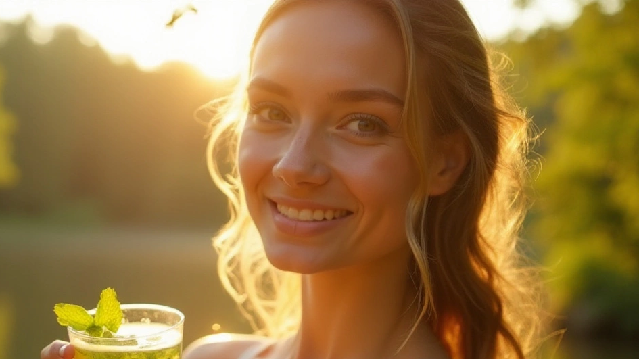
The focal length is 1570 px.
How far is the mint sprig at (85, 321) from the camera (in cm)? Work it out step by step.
Edges: (54, 312), (122, 312)
True size ≈ 3.8 cm
Size in pixels = 122 − 54 = 68 px
Distance from the camera = focal length × true size / size in pixels = 1570 × 3.8 / 68 = 87.7 cm
